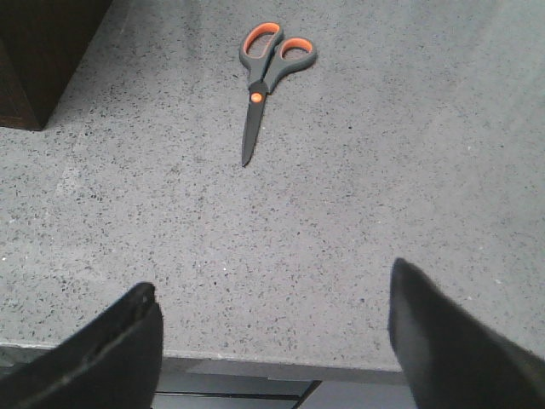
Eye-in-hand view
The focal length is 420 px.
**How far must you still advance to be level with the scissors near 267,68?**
0.349 m more.

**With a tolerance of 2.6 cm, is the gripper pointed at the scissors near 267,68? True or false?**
False.

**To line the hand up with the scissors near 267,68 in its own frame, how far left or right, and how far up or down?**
The gripper should go 0.008 m to the left and 0.041 m up.

